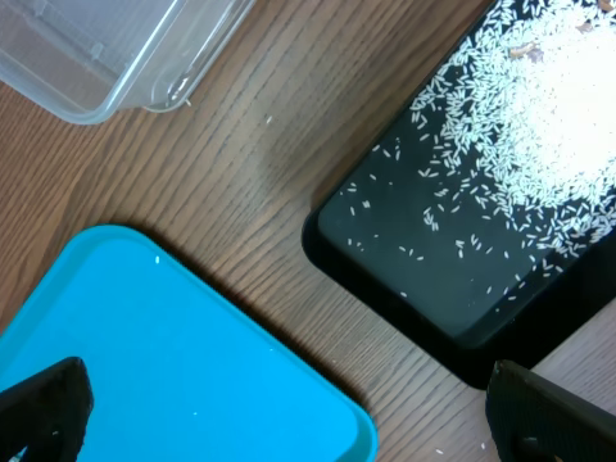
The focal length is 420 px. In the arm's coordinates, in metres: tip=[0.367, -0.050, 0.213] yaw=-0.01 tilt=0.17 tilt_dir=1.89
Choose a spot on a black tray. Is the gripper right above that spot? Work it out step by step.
Black tray: pixel (519, 326)
Going straight down, the gripper lands at: (304, 196)
Gap right in the picture ≈ 0.164 m
Gap up in the picture ≈ -0.095 m
Picture right, in the arm's axes = (cos(yaw), sin(yaw)) = (cos(-0.01), sin(-0.01)) = (1.000, -0.010)
Picture up, in the arm's axes = (-sin(yaw), cos(yaw)) = (0.010, 1.000)
Move = gap right * picture right + gap up * picture up = 0.164 * (1.000, -0.010) + (-0.095) * (0.010, 1.000) = (0.163, -0.097) m
New position = tip + move = (0.367, -0.050) + (0.163, -0.097) = (0.530, -0.147) m
Distance to move = sqrt(0.163^2 + (-0.097)^2) = 0.190 m
Lined up (within 0.02 m)? 0.190 >= 0.02, so no
